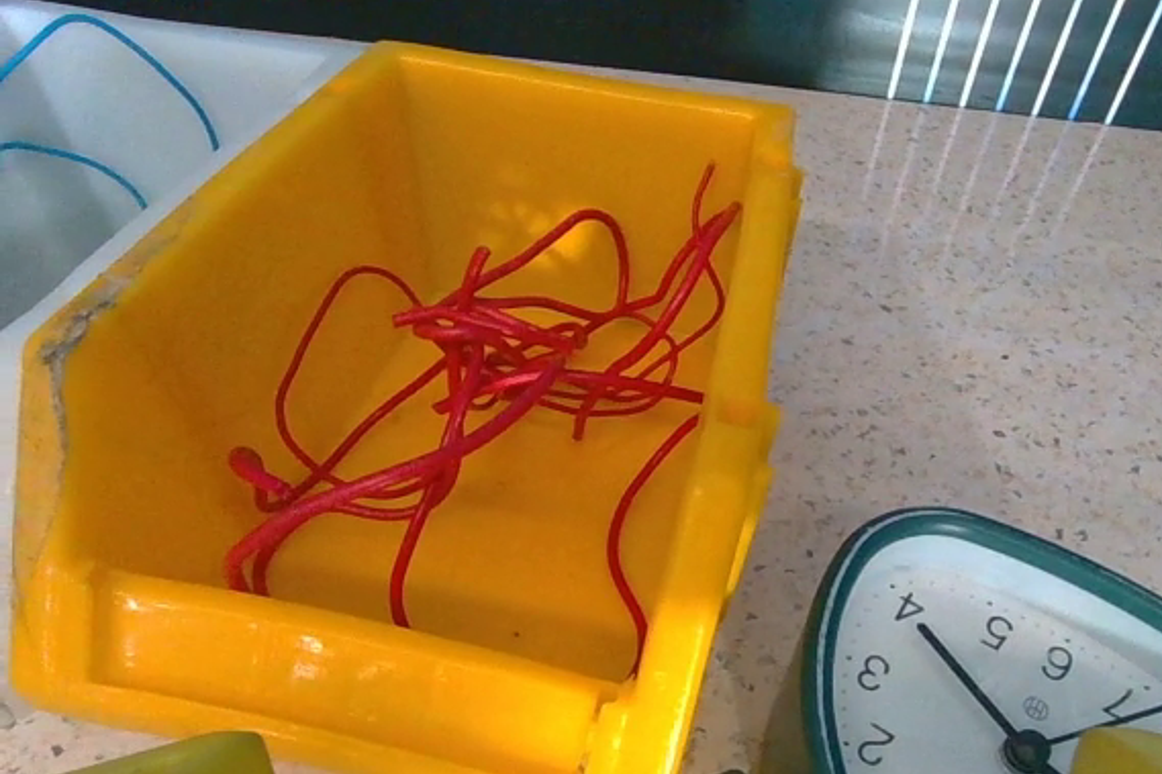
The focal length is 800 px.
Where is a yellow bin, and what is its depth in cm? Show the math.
Pixel: (309, 662)
Edges: (51, 316), (764, 496)
Apparent span = sqrt((764 - 51)^2 + (496 - 316)^2) = 735 px
Actual span ≈ 12.4 cm
Depth = focal length * actual span / apparent span = 800 * 12.4 / 735 = 13.5 cm
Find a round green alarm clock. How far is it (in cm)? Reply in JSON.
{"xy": [1001, 715], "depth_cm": 13.5}
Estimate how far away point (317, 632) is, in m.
0.139
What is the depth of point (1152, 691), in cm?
13.6
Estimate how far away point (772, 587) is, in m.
0.206
